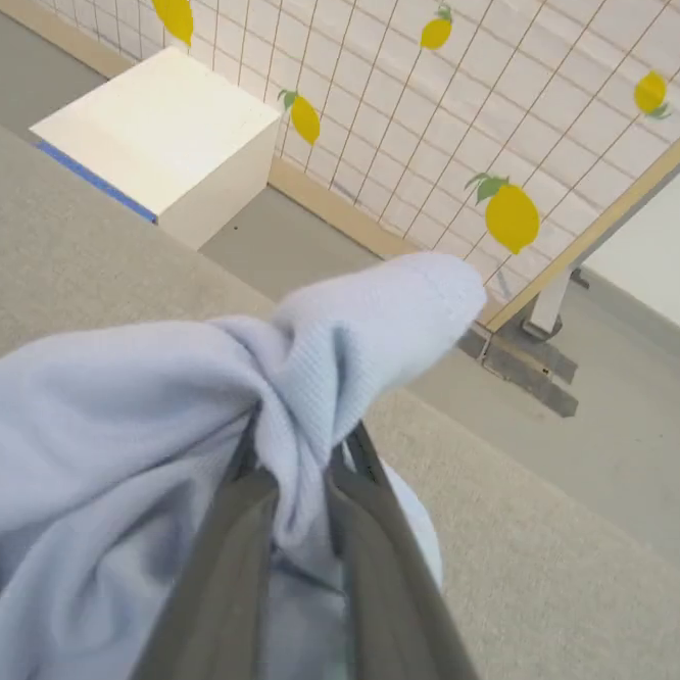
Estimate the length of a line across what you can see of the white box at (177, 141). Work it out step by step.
Physical span ≈ 27.9 cm
Endpoints: (97, 88), (256, 194)
Span in pixels = √((256 − 97)² + (194 − 88)²) = 191 px
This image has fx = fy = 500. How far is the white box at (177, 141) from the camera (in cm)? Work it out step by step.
Distance = focal length × physical span / span in pixels = 500 × 27.9 / 191 = 73.0 cm
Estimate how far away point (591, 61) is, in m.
0.51
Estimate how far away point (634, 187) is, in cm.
57.2
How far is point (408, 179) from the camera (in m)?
0.73
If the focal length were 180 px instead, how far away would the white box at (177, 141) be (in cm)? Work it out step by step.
Distance = focal length × physical span / span in pixels = 180 × 27.9 / 191 = 26.3 cm
